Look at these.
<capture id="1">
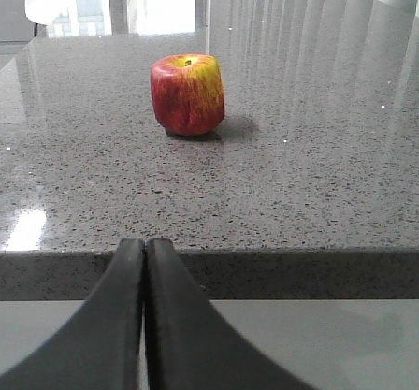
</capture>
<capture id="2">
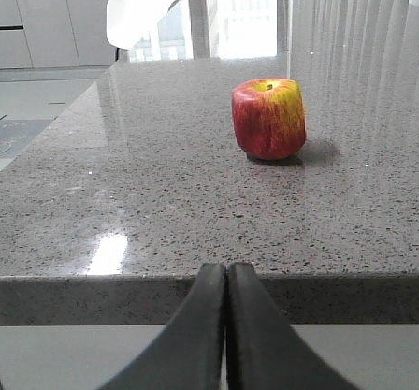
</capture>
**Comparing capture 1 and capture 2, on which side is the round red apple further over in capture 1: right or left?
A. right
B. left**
B. left

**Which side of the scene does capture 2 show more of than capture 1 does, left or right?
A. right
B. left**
B. left

